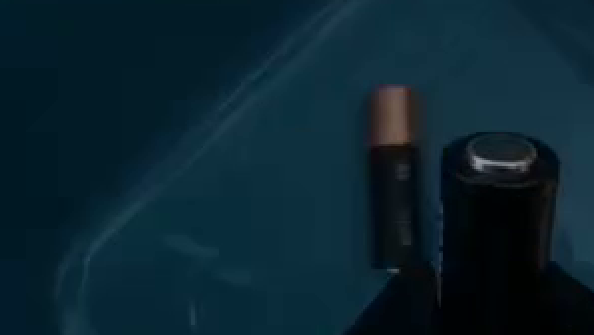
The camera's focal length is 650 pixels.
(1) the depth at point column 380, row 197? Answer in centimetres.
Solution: around 17.2 cm
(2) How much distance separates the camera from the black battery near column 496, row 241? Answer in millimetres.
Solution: around 72 mm
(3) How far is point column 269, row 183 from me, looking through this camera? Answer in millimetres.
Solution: around 185 mm
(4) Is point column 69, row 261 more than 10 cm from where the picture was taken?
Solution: yes
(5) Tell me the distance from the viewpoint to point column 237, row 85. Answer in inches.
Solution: around 7.4 in
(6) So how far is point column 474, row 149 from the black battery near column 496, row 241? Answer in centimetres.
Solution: around 1.1 cm
